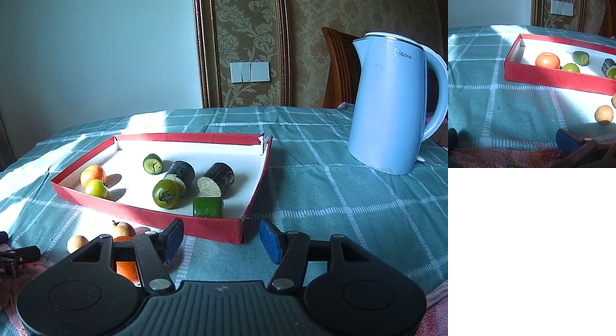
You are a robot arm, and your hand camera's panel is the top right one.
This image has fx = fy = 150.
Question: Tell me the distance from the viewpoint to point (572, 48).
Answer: approximately 15.0 inches

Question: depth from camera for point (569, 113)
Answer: approximately 7.5 inches

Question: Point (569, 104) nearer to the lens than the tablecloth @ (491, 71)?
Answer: yes

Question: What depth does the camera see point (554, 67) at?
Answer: approximately 9.8 inches

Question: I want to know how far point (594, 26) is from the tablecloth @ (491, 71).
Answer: approximately 44.1 inches

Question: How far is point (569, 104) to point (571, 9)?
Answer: approximately 34.8 inches

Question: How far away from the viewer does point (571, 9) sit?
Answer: approximately 35.0 inches

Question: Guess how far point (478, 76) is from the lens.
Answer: approximately 9.7 inches

